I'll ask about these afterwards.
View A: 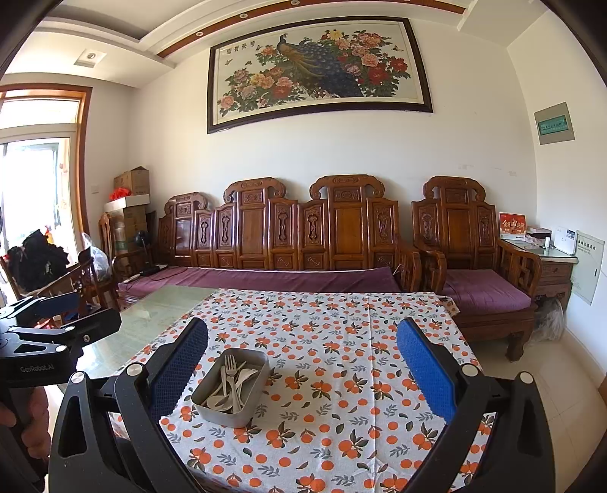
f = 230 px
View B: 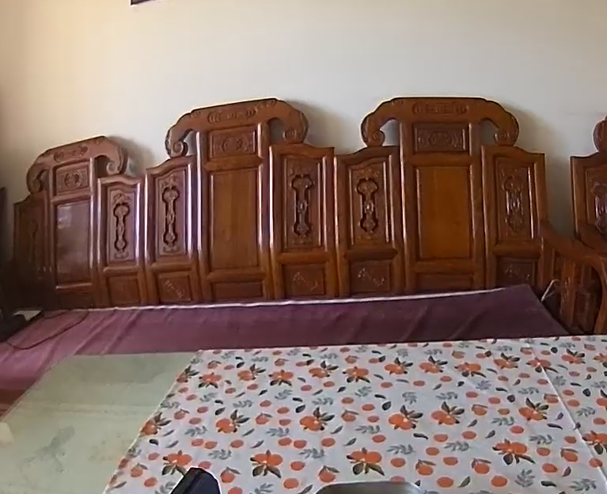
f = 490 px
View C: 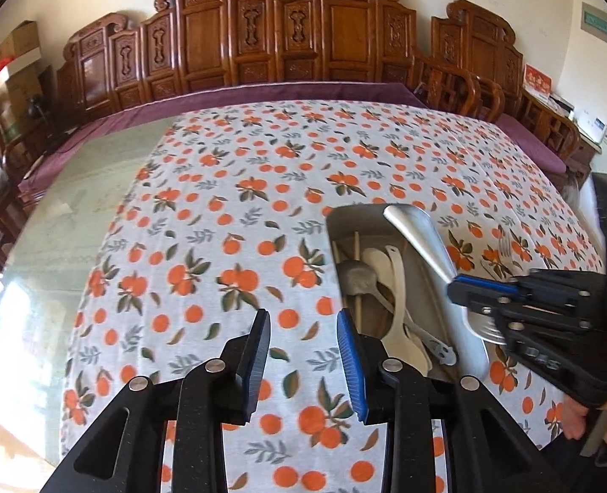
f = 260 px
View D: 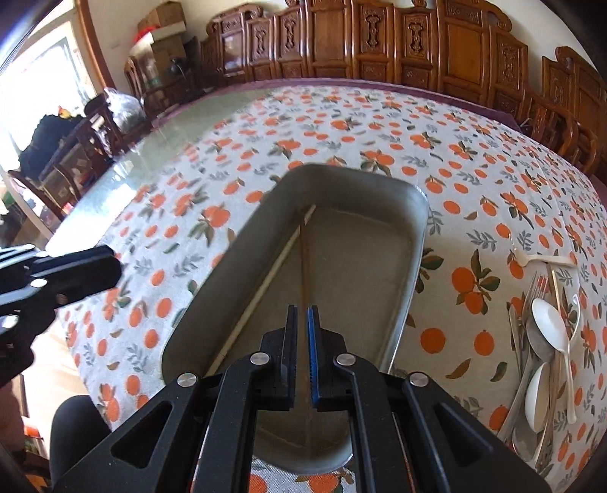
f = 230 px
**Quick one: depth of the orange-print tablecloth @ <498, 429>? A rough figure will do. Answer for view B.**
Around 0.6 m.

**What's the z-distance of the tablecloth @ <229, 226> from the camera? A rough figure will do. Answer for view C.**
Somewhere near 0.3 m.

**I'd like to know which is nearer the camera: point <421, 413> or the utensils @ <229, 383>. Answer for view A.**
Point <421, 413> is closer.

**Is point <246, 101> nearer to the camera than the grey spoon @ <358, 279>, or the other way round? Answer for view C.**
Should be the grey spoon @ <358, 279>.

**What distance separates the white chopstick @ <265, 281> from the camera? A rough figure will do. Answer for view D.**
Roughly 0.2 m.

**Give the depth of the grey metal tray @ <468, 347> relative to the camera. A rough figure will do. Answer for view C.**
Close to 0.2 m.

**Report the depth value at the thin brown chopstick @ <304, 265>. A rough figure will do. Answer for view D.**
Its depth is about 0.2 m.

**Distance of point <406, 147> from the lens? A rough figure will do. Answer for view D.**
It's about 0.3 m away.

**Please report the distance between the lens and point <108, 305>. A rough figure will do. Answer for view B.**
1.8 m from the camera.

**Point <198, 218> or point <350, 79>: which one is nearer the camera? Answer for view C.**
Going with point <198, 218>.

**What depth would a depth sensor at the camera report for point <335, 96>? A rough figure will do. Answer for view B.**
I'd say 1.6 m.

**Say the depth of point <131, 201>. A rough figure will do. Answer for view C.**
Looks like 0.4 m.

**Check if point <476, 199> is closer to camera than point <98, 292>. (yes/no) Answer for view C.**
no

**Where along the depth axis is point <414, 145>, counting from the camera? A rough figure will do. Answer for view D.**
It's about 0.3 m away.

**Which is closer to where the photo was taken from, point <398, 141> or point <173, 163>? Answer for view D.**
Point <398, 141> is closest.

